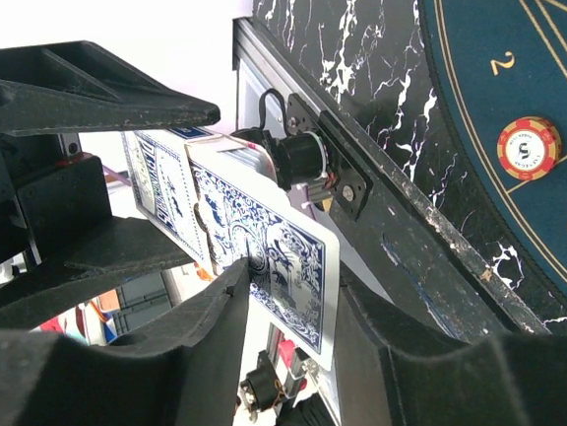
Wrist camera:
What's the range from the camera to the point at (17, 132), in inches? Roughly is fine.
6 in
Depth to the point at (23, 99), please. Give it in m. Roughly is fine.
0.14 m
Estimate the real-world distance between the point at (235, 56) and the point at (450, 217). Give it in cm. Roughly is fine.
53 cm
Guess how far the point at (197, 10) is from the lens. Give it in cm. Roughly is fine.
62 cm
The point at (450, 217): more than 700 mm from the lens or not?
no
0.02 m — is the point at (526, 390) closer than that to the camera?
no
